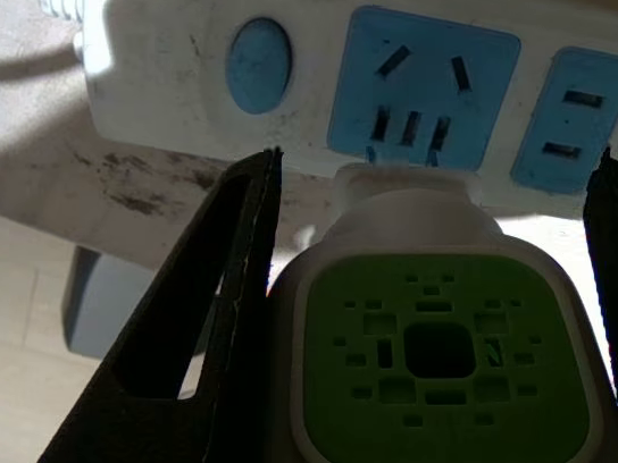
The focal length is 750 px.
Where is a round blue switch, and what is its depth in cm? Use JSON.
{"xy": [259, 59], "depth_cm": 15.2}
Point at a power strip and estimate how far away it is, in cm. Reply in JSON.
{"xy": [344, 40], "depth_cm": 14.9}
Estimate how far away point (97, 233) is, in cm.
21.5
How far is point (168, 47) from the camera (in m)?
0.151
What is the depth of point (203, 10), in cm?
14.6
